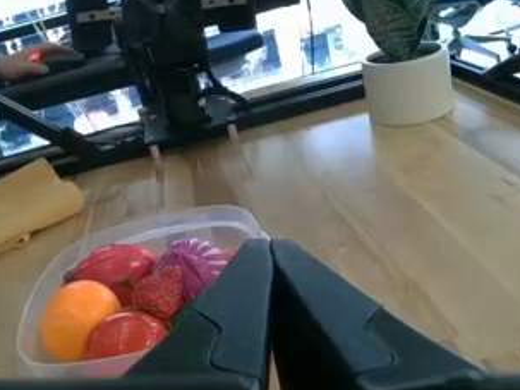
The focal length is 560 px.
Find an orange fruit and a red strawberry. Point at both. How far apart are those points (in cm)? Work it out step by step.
Orange fruit: pixel (83, 303), depth ≈ 36.1 cm
Red strawberry: pixel (160, 291), depth ≈ 36.0 cm
Offset across the image ≈ 5.1 cm
Depth offset = 36.1 - 36.0 = 0.1 cm
Straight-line distance = sqrt(offset across the image^2 + depth offset^2) = sqrt(5.1^2 + 0.1^2) = 5.1 cm
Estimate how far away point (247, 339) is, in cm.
6.7
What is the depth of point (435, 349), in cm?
6.5
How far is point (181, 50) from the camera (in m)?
0.70
